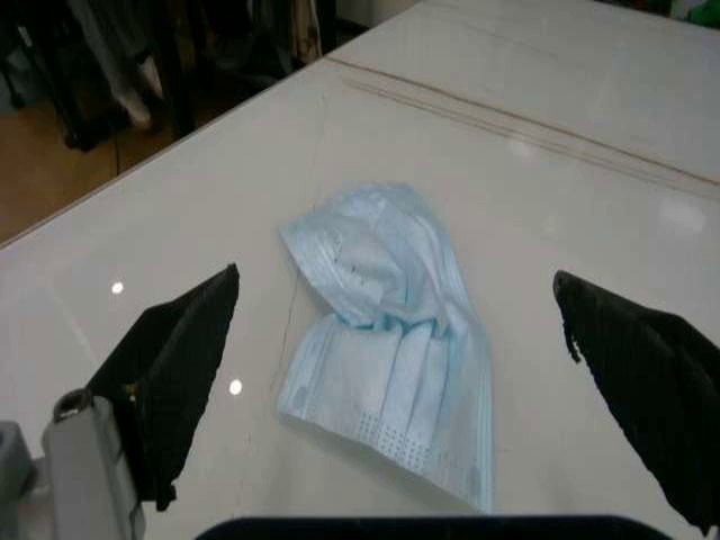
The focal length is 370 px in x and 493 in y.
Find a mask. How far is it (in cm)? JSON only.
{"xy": [390, 371], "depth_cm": 17.3}
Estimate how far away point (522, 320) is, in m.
0.192
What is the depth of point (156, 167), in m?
0.260
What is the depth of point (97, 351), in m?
0.174
